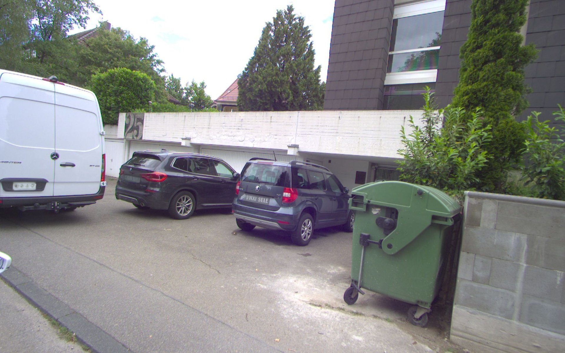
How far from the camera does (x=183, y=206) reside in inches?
286

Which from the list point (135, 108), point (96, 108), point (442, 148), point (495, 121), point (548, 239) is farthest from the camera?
point (135, 108)

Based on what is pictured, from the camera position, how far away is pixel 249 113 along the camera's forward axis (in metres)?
11.0

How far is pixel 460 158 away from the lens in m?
4.17

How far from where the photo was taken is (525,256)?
2.54 meters

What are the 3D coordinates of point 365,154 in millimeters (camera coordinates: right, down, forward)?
(2446, -867, 8731)

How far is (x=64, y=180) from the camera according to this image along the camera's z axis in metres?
5.44

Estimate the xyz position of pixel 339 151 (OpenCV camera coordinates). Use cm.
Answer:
(175, -98, 916)

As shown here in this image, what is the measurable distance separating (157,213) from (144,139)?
7881mm

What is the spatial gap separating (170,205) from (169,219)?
15.9 inches

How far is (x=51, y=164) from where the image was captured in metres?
5.24

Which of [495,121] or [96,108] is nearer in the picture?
[495,121]

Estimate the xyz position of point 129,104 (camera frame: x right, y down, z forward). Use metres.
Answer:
(-8.30, -4.11, 15.58)

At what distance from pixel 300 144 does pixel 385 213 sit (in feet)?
22.8

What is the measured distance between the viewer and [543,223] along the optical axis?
2.49m

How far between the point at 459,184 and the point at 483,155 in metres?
0.63

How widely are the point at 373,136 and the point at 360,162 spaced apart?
8.39ft

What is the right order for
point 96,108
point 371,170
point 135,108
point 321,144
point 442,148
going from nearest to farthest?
point 442,148 → point 96,108 → point 321,144 → point 371,170 → point 135,108

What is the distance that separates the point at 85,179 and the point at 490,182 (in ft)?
23.5

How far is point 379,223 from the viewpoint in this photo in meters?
3.13

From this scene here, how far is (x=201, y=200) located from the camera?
25.2 ft

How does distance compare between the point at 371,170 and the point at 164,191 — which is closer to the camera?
the point at 164,191

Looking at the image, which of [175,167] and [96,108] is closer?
[96,108]
